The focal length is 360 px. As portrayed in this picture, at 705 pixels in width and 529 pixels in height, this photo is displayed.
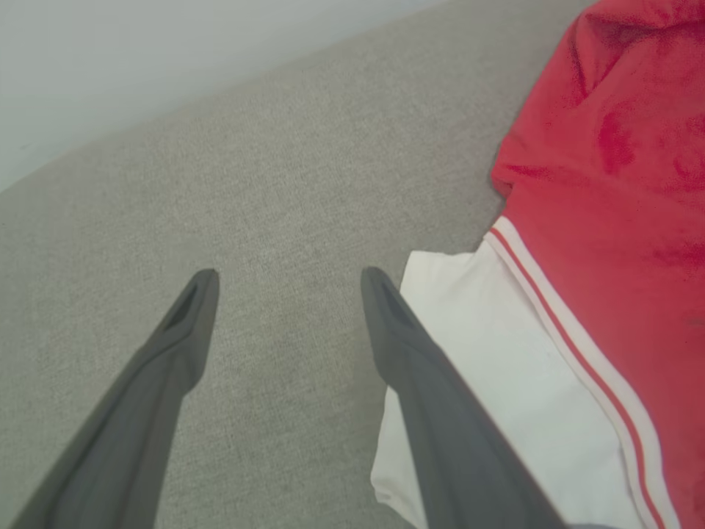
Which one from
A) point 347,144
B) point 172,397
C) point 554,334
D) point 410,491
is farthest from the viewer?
point 347,144

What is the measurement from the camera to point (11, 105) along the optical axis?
391 mm

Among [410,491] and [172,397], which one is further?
[410,491]

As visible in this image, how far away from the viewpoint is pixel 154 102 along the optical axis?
1.535 feet

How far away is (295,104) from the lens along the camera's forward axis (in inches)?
12.36

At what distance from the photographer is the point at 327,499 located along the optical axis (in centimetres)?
18.7

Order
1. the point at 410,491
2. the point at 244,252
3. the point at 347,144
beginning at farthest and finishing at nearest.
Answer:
the point at 347,144
the point at 244,252
the point at 410,491

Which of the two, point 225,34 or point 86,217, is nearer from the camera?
point 86,217

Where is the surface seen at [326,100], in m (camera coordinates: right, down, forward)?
(-0.023, -0.145, 0.311)

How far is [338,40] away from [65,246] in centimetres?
43.8

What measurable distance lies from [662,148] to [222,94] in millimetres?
355

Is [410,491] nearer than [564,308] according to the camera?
Yes

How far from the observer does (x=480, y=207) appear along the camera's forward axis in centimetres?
24.5

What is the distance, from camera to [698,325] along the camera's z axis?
0.199 m

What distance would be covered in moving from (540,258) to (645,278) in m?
0.054

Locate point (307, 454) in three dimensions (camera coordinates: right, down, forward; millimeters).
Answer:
(-25, 103, 194)

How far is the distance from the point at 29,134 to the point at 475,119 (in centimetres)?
56.6

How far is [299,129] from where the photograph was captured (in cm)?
29.7

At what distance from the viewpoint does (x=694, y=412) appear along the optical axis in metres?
0.185

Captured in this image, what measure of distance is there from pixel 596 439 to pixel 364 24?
0.531 meters

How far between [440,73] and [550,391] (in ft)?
0.833

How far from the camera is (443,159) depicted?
264 mm

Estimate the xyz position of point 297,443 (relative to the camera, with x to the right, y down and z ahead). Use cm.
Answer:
(-3.1, 9.8, 19.6)
